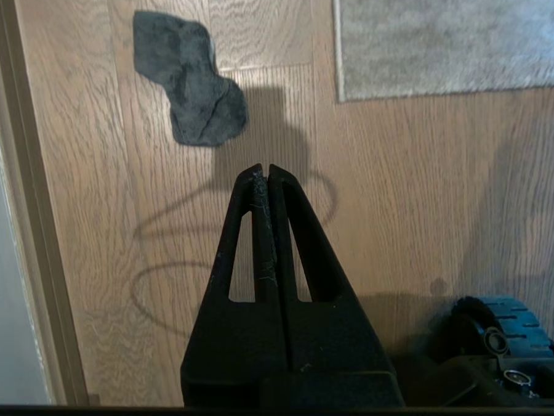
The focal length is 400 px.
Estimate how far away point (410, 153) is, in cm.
54.3
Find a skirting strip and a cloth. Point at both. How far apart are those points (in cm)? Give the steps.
Skirting strip: pixel (21, 188), depth ~ 49.3 cm
Cloth: pixel (190, 84), depth ~ 45.3 cm
Gap in the image plane ~ 24.2 cm
Depth gap = 49.3 - 45.3 = 4.0 cm
Distance = sqrt(gap in the image plane**2 + depth gap**2) = sqrt(24.2**2 + 4.0**2) = 24.5 cm
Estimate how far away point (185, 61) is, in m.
0.446
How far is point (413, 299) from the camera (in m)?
0.591
